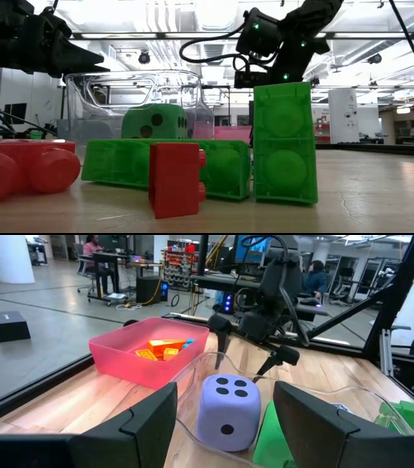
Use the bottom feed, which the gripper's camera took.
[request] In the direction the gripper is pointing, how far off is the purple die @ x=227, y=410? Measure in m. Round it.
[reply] 0.13 meters
